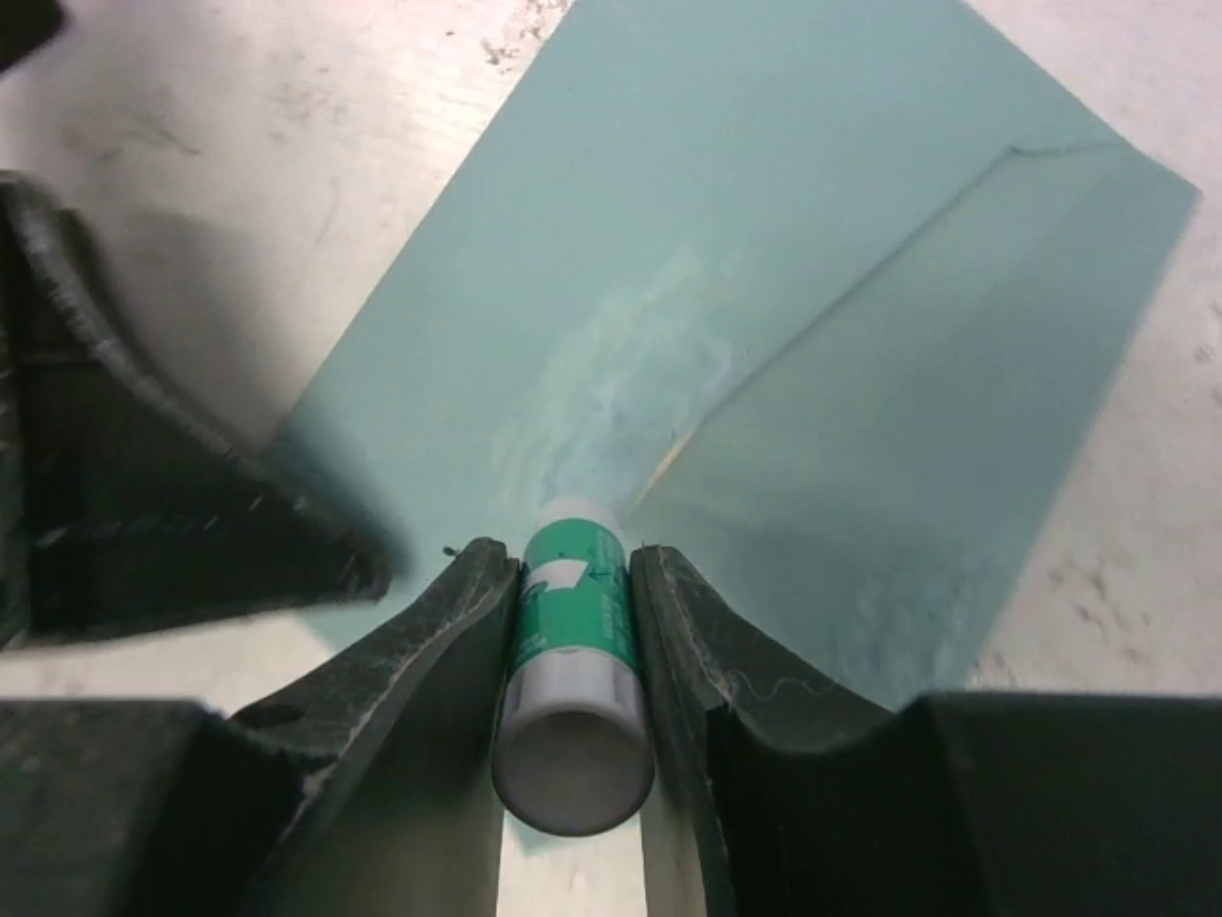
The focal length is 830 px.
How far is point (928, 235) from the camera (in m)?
0.181
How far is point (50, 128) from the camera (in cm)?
22.1
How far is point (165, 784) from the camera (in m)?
0.032
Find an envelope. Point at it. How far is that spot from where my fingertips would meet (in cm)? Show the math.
Where the fingertips would meet: at (572, 559), depth ≈ 14.9 cm
Envelope: at (749, 314), depth ≈ 19.2 cm
Forward = object depth − fingertip depth = 19.2 − 14.9 = 4.3 cm
Right of the fingertips ≈ 4.0 cm
Down from the fingertips ≈ -5.1 cm
Straight-line distance = √(forward² + right² + down²) = √(4.3² + 4.0² + (-5.1)²) = 7.8 cm
